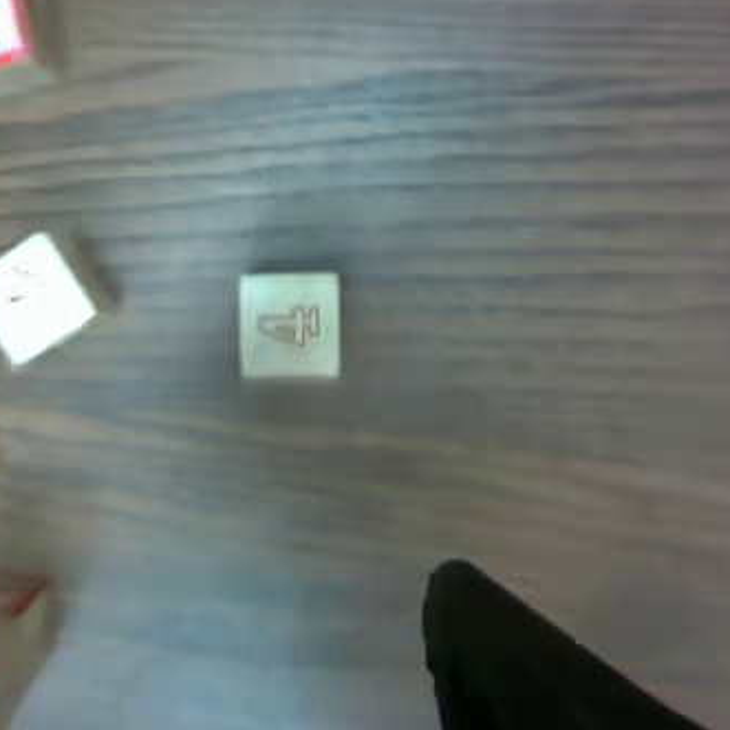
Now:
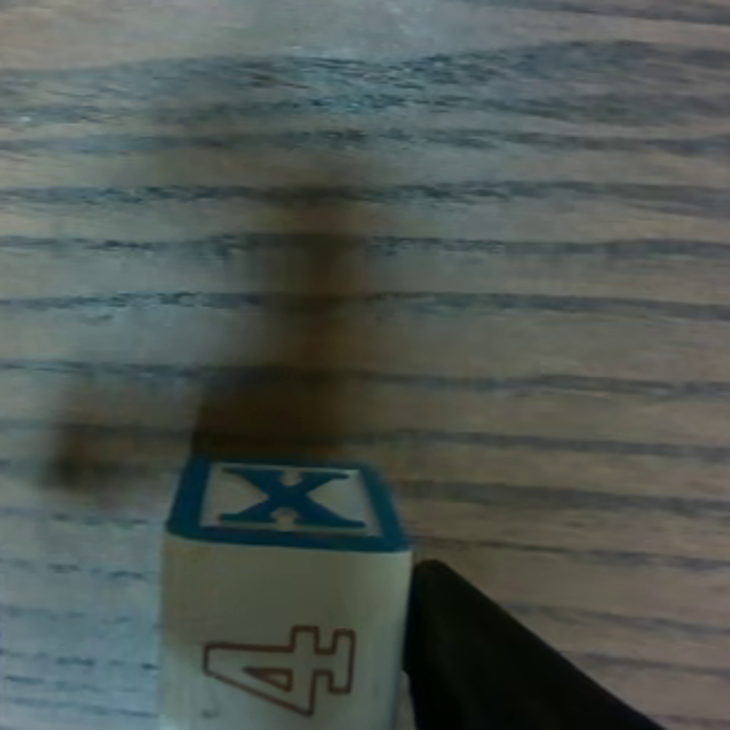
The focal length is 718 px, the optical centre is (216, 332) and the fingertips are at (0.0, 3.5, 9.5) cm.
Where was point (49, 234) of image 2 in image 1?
[179, 174]
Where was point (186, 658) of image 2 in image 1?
[250, 323]
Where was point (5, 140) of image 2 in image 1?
[155, 133]
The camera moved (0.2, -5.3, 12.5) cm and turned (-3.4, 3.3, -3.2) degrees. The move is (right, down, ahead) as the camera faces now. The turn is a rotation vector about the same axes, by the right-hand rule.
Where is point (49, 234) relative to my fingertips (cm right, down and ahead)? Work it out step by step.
Match in image 1: (179, 174)
Lens distortion: small
With the camera's turn undone = (179, 174) rotated by (3.4, -3.3, 3.2) degrees = (147, 125)
Disparity in y = 125 - 234 = -109 px
Pixels from centre = 125 - 332 = -207 px
Depth = (focal length * move down - pixels from centre * move ahead) / disparity = (718 * (-5.3) - (-207) * 12.5) / (-109) = (-3805.4 - (-2587.5)) / (-109) = -1217.9 / (-109) = 11.2 cm
Right of the camera = (x - centre x) * depth / focal length = (49 - 216) * 11.2 / 718 = -2.6 cm
Down from the camera = (y - centre y) * depth / focal length = (234 - 332) * 11.2 / 718 = -1.5 cm
From the fingertips = (right, down, depth) - fingertips = (-2.6, -1.5, 11.2) - (0.0, 3.5, 9.5) = (-2.6, -5.0, 1.7) cm
Would closing now pinch that exact spot? no
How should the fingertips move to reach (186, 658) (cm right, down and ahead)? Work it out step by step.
Match in image 1: (250, 323)
Lens distortion: small
With the camera's turn undone = (250, 323) rotated by (3.4, -3.3, 3.2) degrees = (210, 281)
Disparity in y = 281 - 658 = -377 px
Pixels from centre = 281 - 332 = -51 px
Depth = (focal length * move down - pixels from centre * move ahead) / disparity = (718 * (-5.3) - (-51) * 12.5) / (-377) = (-3805.4 - (-637.5)) / (-377) = -3167.9 / (-377) = 8.4 cm
Right of the camera = (x - centre x) * depth / focal length = (186 - 216) * 8.4 / 718 = -0.4 cm
Down from the camera = (y - centre y) * depth / focal length = (658 - 332) * 8.4 / 718 = 3.8 cm
From the fingertips = (right, down, depth) - fingertips = (-0.4, 3.8, 8.4) - (0.0, 3.5, 9.5) = (-0.4, 0.3, -1.1) cm
Would closing now pinch that exact spot? yes
